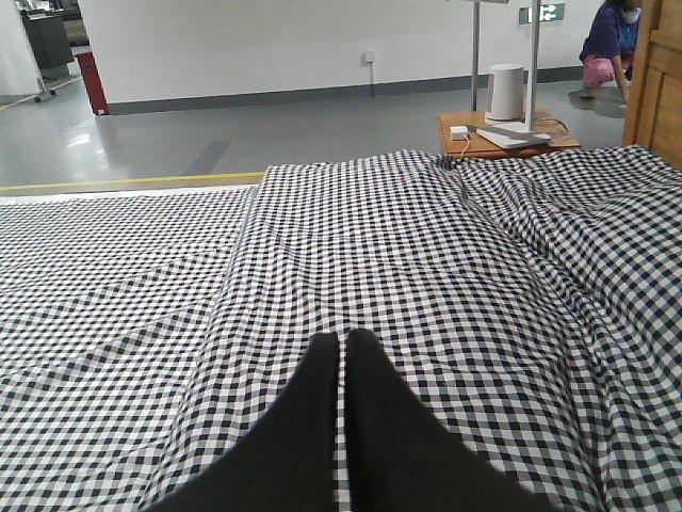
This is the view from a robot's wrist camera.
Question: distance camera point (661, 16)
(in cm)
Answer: Around 126.8 centimeters

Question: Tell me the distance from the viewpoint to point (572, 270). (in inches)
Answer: Around 34.1 inches

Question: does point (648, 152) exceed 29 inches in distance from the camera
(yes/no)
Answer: Yes

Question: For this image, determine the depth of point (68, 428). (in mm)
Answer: Around 747 millimeters

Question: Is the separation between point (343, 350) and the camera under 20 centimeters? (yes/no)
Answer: Yes

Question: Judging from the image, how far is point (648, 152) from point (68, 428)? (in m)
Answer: Around 1.393 meters

